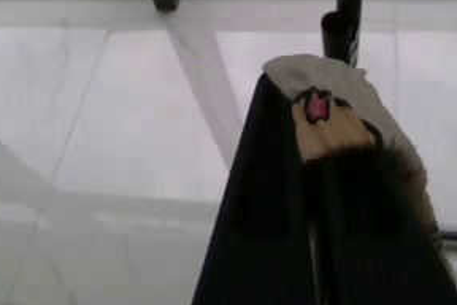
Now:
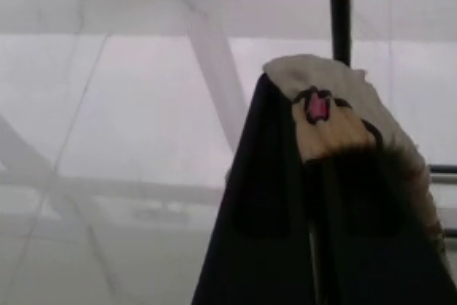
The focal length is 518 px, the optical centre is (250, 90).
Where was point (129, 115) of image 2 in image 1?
[115, 162]
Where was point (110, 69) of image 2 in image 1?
[95, 109]
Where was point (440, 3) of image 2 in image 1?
[448, 40]
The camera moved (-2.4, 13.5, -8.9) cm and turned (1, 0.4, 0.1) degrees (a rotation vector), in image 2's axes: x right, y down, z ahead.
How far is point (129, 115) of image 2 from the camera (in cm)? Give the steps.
Same point in image 1: (115, 162)
Lens distortion: small
Without the rotation = (115, 162) rotated by (-1, -0.4, -0.1) degrees = (111, 172)
Shift in y = 172 - 115 = 57 px
Pixels from centre = 172 - 90 = 82 px
Depth = (focal length × move down - pixels from centre × move ahead) / shift = (518 × 13.5 - 82 × (-8.9)) / 57 = (6993 - (-729.8)) / 57 = 7722.8 / 57 = 135.5 cm
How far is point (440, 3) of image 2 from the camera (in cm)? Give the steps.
Same point in image 1: (448, 40)
Lens distortion: small
Without the rotation = (448, 40) rotated by (-1, -0.4, -0.1) degrees = (443, 49)
Shift in y = 49 - 3 = 46 px
Pixels from centre = 49 - 90 = -41 px
Depth = (focal length × move down - pixels from centre × move ahead) / shift = (518 × 13.5 - (-41) × (-8.9)) / 46 = (6993 - 364.9) / 46 = 6628.1 / 46 = 144.1 cm
